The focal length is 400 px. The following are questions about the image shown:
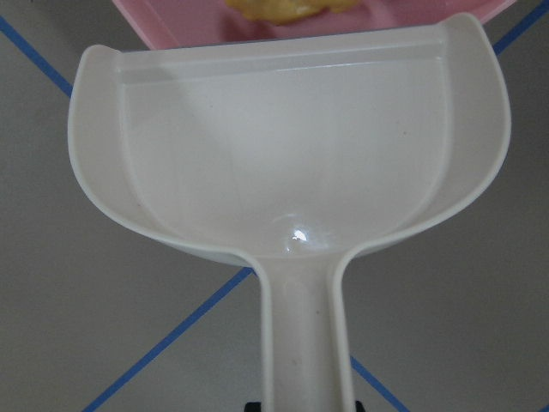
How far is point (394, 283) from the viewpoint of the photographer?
1.461 feet

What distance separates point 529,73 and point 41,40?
17.95 inches

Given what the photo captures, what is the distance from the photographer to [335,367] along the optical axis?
14.2cm

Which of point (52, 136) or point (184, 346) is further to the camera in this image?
point (184, 346)

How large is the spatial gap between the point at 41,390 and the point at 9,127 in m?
0.309

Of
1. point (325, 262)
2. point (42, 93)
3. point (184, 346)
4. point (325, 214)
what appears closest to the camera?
point (325, 262)

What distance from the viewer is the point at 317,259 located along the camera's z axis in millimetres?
161

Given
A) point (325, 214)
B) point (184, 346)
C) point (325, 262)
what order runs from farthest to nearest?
point (184, 346) > point (325, 214) > point (325, 262)

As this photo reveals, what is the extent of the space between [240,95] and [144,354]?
0.354 meters

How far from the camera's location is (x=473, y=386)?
491mm

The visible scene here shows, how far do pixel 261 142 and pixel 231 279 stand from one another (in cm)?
24.3

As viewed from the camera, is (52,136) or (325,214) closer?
(325,214)

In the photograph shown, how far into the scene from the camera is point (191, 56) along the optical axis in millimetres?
233

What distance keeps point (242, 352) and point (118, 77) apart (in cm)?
34.3

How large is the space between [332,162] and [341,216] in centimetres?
3.2

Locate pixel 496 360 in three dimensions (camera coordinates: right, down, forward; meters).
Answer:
(0.267, 0.183, 0.480)

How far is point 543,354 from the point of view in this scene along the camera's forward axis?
48.0 centimetres

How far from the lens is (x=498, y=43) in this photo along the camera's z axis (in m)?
0.372

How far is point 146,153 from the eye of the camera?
225 millimetres

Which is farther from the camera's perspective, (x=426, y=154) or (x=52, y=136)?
(x=52, y=136)

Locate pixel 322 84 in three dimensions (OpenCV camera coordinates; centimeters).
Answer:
(2.7, -7.2, 23.2)

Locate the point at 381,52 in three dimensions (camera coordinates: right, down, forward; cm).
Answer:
(6.2, -9.0, 23.2)

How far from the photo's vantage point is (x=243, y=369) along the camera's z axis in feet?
1.554
